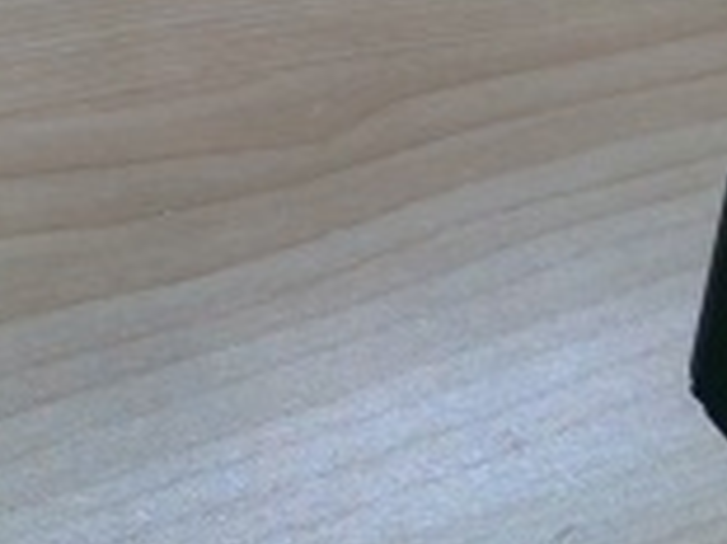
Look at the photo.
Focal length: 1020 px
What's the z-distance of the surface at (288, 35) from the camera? 8.0 in
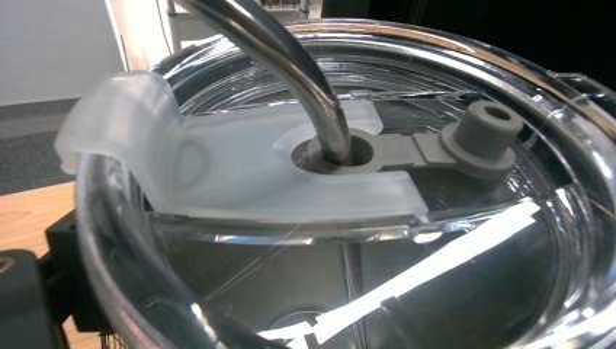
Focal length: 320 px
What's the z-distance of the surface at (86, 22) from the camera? 49.8 in
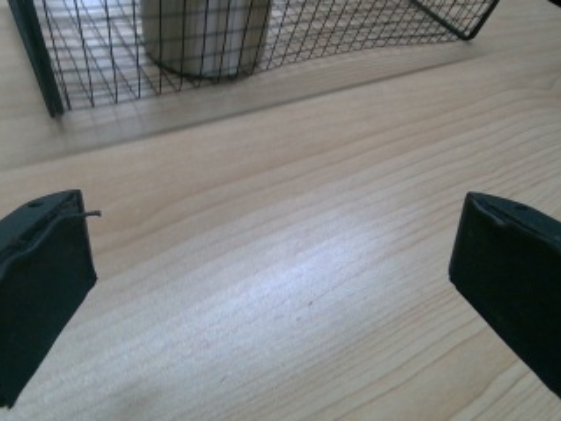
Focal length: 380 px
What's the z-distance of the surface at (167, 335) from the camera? 5.8 in
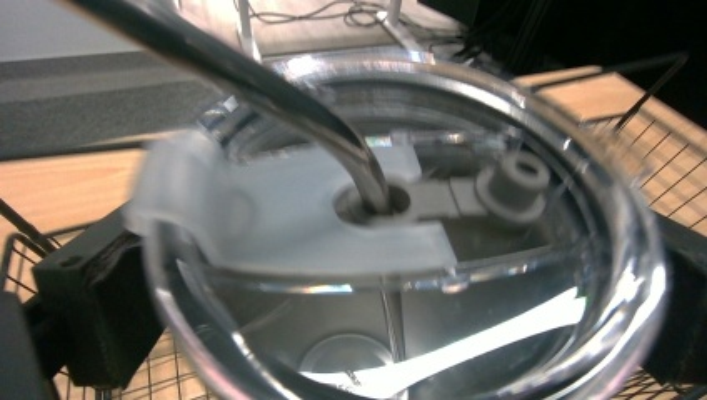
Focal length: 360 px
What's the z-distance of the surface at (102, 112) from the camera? 47.5 in
